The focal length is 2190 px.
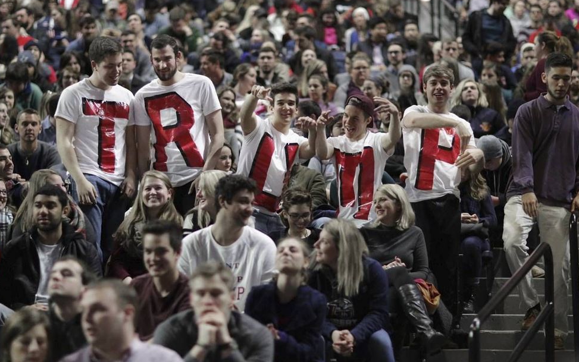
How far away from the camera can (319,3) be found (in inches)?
1380

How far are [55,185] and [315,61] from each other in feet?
34.6

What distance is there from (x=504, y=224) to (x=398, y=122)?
143cm

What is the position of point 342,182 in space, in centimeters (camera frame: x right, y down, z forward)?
(42, 1, 1720)

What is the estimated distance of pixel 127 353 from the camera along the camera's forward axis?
1077 centimetres

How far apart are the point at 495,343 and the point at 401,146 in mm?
4372

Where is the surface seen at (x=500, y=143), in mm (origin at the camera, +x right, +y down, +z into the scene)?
(1830, -326, 19047)

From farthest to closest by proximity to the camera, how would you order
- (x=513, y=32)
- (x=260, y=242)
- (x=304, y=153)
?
(x=513, y=32)
(x=304, y=153)
(x=260, y=242)

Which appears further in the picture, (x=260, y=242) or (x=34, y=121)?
(x=34, y=121)

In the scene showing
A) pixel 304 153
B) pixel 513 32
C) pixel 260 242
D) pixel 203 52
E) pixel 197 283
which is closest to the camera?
pixel 197 283

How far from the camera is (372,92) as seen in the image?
23500 millimetres

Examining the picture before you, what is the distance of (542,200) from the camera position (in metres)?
16.3

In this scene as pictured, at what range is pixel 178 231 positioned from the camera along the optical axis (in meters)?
12.8

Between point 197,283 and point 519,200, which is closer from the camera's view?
point 197,283

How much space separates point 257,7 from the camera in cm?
3466

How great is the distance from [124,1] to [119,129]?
19.2 metres

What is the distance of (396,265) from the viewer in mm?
15719

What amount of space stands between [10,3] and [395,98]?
33.7 ft

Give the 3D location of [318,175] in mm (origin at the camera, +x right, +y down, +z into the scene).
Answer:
(250, -51, 18828)

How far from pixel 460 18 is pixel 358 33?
4.28 metres

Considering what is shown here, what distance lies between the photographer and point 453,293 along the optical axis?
1698 cm

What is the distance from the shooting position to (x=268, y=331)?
1199 centimetres

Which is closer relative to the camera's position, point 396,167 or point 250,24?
point 396,167
